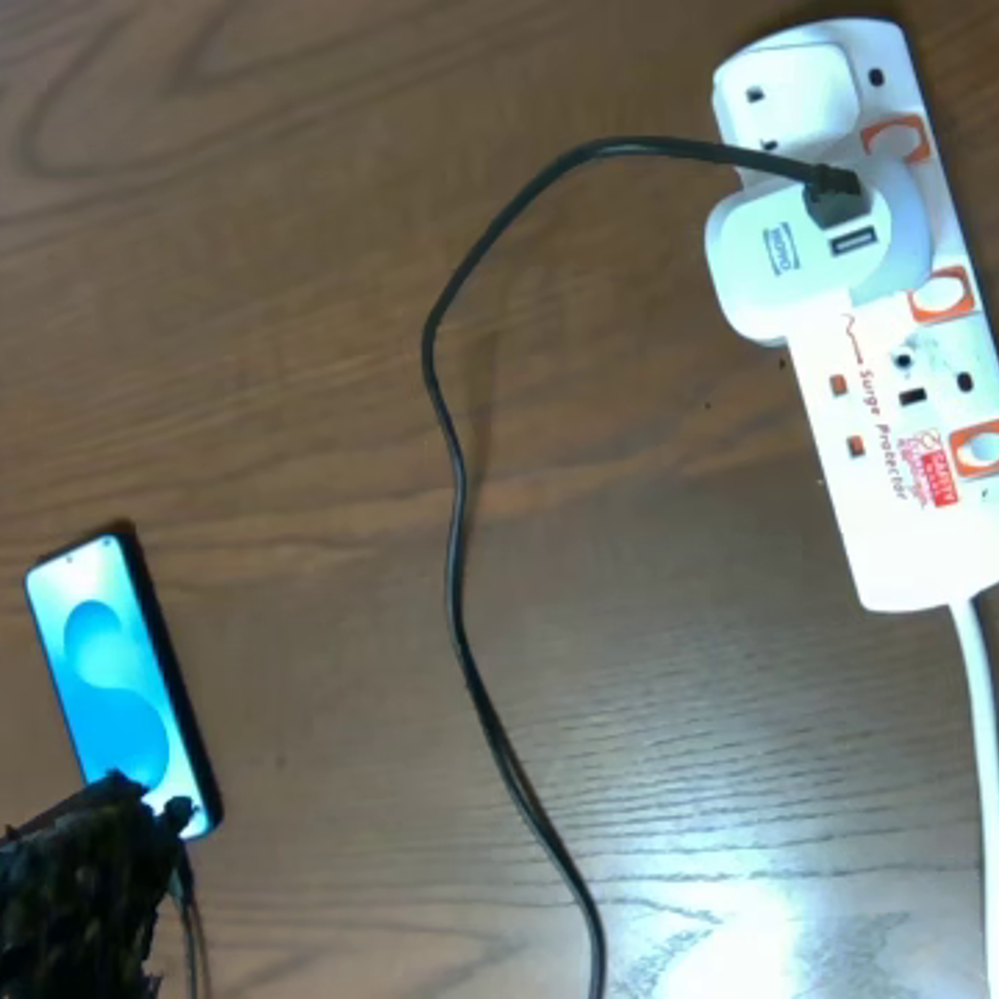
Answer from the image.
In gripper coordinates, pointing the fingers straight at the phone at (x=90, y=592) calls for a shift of 24.7 centimeters to the left and 16.3 centimeters down.
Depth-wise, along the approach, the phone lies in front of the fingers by 32.0 centimeters.
